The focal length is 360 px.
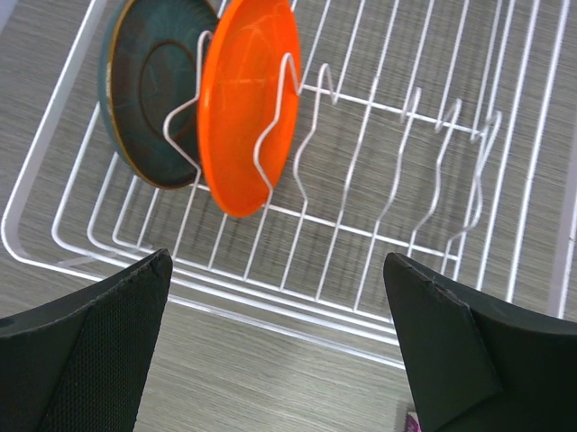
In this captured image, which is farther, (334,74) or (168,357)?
(334,74)

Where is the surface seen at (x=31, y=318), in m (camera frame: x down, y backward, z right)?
(0.023, -0.079, -0.059)

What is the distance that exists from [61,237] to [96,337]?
10.15 inches

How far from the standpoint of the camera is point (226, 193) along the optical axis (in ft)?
0.74

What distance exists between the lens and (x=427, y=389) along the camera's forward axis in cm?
10.8

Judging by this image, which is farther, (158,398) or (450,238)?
(450,238)

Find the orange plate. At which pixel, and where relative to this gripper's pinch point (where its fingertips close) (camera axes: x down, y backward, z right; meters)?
(248, 100), offset (-0.096, -0.085, -0.024)

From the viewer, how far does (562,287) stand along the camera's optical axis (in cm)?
30.4

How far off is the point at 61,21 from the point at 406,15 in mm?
326

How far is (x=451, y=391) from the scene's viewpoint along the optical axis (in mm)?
94

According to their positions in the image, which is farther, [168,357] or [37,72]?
[37,72]

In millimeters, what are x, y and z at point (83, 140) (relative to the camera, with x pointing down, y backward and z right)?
(-69, -312, -184)

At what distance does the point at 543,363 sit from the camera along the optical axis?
0.06 metres

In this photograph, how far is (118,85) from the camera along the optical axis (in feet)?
0.66

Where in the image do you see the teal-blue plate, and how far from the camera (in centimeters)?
(144, 100), 23.0 centimeters

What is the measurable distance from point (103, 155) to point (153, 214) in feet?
0.23

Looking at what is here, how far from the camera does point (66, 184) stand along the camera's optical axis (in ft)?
1.01

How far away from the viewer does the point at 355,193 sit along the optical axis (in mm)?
312

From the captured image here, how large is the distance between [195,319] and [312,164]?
0.17 metres
